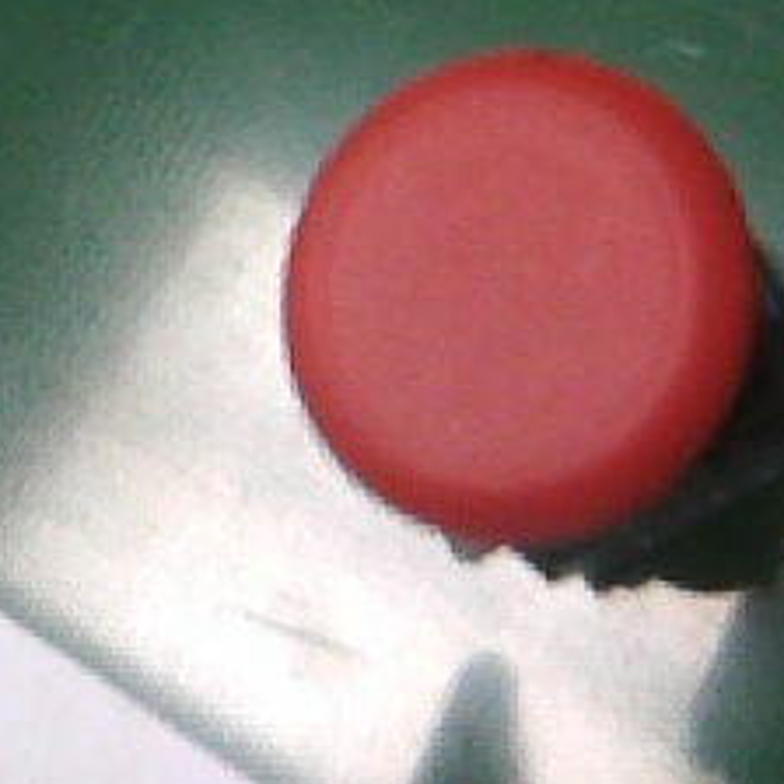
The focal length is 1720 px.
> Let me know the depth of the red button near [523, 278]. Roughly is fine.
about 12 cm
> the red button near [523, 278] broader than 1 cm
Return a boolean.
true
